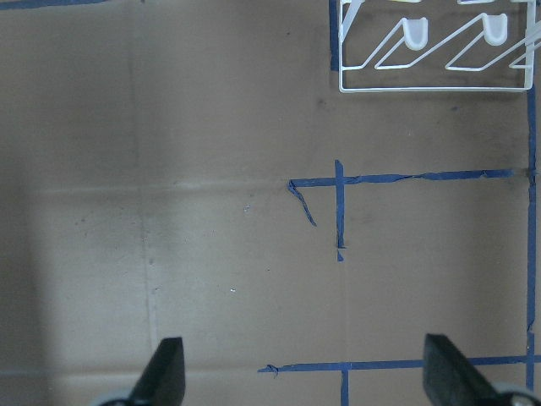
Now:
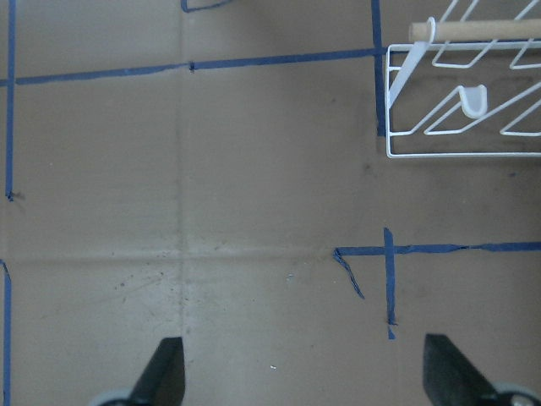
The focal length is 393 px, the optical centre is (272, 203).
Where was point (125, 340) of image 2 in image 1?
[89, 272]
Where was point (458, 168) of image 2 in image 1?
[405, 102]
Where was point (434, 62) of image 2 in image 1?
out of view
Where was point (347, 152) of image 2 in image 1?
[301, 86]
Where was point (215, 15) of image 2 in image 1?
out of view
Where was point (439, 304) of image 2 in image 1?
[384, 229]
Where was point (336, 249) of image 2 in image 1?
[291, 181]
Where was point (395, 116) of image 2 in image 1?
[347, 50]
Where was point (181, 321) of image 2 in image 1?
[143, 253]
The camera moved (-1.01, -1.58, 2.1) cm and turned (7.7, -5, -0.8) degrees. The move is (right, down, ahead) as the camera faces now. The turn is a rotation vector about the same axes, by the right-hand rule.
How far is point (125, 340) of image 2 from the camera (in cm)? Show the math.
Same point in image 1: (89, 272)
Lens distortion: small
Corrected for the turn = (89, 272) rotated by (-7.7, 5, 0.8) degrees = (123, 322)
Parallax in y = 322 − 340 = -18 px
Pixels from centre = 322 − 203 = 119 px
Depth = (focal length × move down − pixels from centre × move ahead) / parallax = (393 × (-1.58) − 119 × 2.1) / (-18) = (-620.94 − 249.9) / (-18) = -870.84 / (-18) = 48.4 cm
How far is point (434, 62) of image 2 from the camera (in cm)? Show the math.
Same point in image 1: out of view, so can't triangulate
Depth ≈ 46.6 cm
